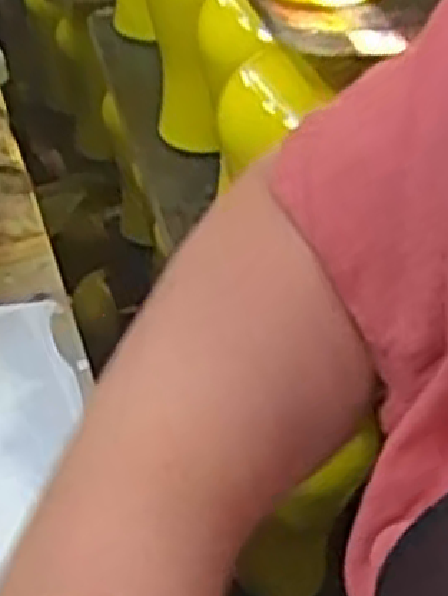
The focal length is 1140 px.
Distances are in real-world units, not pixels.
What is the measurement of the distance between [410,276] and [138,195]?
0.860m

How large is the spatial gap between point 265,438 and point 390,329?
0.056 meters

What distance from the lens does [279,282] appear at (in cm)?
36.8

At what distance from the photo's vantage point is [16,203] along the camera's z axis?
71.1cm

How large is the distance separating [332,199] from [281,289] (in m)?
0.033

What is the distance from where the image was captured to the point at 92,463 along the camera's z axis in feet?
1.058

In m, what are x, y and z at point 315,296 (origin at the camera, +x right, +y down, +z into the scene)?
(0.029, 0.000, 0.367)

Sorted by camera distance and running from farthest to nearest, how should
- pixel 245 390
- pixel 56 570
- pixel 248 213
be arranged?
pixel 248 213
pixel 245 390
pixel 56 570

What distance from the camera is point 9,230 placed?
0.685 metres

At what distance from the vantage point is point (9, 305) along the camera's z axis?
0.608m

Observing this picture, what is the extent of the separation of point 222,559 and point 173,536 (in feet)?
0.055

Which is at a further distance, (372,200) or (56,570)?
(372,200)

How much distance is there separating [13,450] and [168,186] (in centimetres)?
37.5

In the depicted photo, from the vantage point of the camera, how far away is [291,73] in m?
0.602

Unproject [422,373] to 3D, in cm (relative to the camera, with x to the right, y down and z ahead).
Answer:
(6.2, 2.4, 36.3)

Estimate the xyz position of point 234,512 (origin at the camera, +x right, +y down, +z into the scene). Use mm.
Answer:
(3, 60, 318)

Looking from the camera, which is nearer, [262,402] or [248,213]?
[262,402]

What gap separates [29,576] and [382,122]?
0.560 ft

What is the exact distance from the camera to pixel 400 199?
34.4 centimetres

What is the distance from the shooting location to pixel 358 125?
0.364 metres

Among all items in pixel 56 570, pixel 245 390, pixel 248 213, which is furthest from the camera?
pixel 248 213

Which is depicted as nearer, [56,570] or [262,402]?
[56,570]

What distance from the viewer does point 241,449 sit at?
0.331m
